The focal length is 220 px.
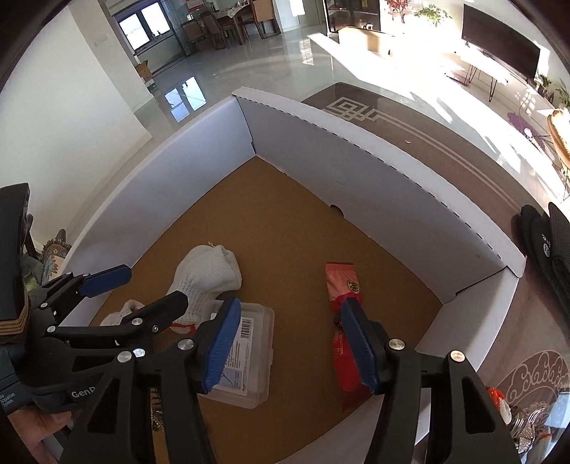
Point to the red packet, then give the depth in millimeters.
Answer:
(342, 286), 166 millimeters

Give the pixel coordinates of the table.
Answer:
[527, 375]

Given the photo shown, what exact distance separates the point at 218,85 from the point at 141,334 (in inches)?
94.46

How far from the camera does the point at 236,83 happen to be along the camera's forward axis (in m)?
1.637

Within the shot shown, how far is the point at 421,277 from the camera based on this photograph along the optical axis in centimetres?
17.7

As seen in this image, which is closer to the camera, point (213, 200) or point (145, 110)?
point (213, 200)

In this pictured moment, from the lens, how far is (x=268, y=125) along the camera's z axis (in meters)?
0.203

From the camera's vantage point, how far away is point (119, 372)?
0.168ft

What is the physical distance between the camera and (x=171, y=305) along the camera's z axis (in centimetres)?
12.5

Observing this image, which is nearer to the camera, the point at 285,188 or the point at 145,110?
the point at 285,188

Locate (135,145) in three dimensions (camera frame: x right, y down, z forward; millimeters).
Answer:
(-1301, -851, 1389)

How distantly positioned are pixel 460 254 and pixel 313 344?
140 mm

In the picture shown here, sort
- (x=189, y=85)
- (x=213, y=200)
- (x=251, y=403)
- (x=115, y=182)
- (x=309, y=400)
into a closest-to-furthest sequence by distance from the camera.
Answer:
1. (x=251, y=403)
2. (x=309, y=400)
3. (x=213, y=200)
4. (x=115, y=182)
5. (x=189, y=85)

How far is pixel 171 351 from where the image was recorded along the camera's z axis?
2.73 inches

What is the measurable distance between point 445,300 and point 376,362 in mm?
147

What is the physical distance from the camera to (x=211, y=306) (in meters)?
0.180

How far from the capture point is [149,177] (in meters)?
0.195

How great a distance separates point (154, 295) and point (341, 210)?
0.242 meters

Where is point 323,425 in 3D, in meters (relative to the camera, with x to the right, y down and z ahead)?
(0.031, 0.160, 0.145)
